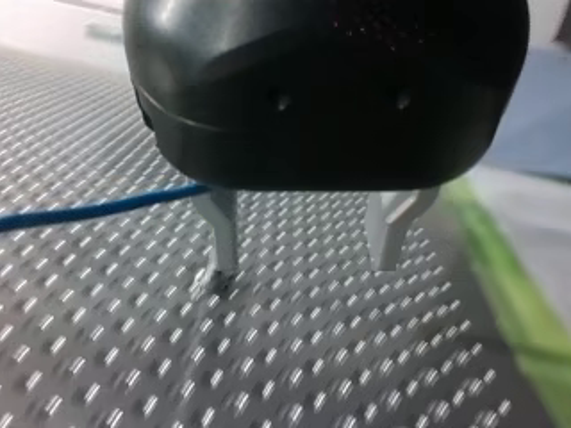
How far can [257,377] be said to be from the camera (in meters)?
0.208

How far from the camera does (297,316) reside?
25.4 centimetres

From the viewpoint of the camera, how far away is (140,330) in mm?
217

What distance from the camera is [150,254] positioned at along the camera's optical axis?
0.277 meters

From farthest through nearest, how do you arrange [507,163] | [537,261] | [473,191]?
[507,163] → [473,191] → [537,261]

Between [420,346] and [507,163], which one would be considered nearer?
[420,346]

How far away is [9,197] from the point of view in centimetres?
29.8

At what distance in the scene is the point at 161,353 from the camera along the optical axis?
207mm

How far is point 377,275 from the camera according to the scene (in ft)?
1.030

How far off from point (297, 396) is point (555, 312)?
0.199 meters

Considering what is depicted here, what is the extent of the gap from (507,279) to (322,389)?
194 millimetres

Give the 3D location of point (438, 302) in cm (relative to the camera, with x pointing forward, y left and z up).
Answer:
(30.0, -8.4, -4.9)

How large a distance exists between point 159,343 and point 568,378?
7.55 inches

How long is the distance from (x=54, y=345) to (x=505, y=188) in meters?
0.510

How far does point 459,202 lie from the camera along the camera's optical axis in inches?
19.26

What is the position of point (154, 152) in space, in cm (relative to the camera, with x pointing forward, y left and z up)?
(42.6, 10.4, 4.9)

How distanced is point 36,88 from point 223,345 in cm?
41.0

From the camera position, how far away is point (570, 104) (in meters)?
0.886

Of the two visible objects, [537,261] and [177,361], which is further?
[537,261]

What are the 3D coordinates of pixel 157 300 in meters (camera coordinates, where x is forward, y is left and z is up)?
(0.240, 0.057, -0.039)

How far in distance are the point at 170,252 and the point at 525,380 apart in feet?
0.596

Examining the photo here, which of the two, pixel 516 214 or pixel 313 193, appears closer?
pixel 313 193

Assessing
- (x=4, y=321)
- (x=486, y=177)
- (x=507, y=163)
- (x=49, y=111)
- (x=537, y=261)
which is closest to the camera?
(x=4, y=321)
